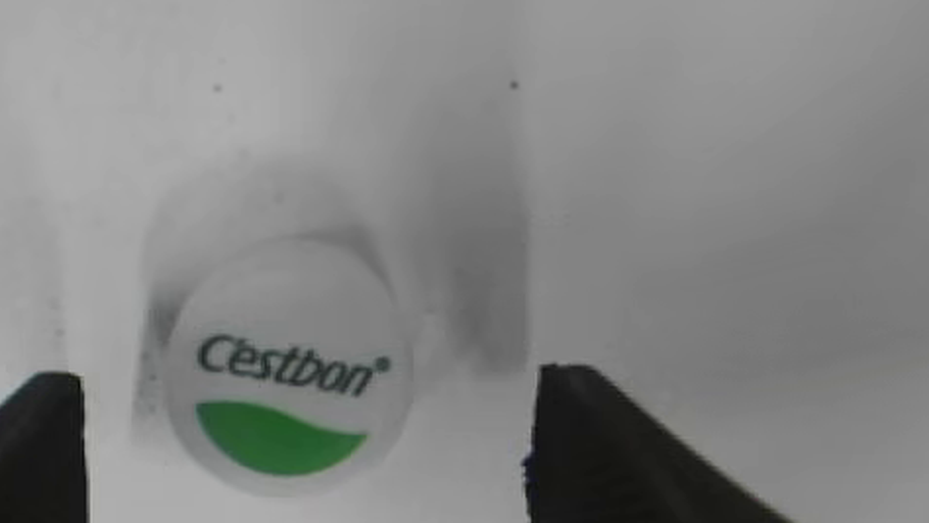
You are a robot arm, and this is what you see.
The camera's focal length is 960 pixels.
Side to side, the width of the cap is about 3 cm.
